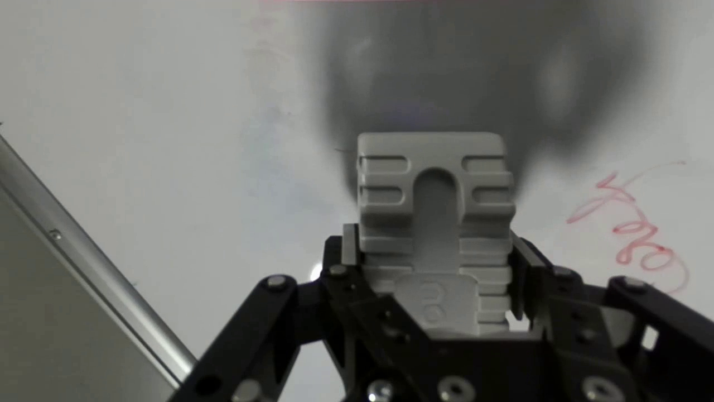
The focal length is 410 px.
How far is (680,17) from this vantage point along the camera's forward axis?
0.554 ft

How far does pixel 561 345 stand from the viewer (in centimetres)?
8.6

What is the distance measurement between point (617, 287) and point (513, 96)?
0.098 m

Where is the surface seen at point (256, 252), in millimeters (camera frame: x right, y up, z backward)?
(-56, -29, -227)

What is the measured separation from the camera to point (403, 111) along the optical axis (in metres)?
0.193

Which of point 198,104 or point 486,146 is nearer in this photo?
point 486,146

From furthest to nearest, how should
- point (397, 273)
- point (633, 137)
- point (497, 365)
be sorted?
point (633, 137) → point (397, 273) → point (497, 365)

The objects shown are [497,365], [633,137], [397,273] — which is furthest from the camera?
[633,137]

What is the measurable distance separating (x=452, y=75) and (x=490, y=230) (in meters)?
0.078

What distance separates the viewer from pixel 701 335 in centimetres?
9.8

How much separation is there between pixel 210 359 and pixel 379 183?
7.9cm

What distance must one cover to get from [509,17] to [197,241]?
0.634 ft

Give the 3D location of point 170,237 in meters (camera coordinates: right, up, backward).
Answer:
(-0.105, -0.021, -0.231)

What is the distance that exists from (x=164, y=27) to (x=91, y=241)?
0.133 meters

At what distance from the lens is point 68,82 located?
0.667ft

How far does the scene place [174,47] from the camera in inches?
7.55

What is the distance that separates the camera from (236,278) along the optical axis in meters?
0.234

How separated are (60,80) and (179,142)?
0.212ft

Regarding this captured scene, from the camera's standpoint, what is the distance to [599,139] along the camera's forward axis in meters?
0.187

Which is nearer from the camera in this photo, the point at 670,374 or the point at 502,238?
the point at 670,374

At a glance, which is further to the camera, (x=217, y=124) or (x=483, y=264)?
(x=217, y=124)

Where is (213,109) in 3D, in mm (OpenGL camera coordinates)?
(-71, 45, -201)

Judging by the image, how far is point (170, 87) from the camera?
0.653 ft
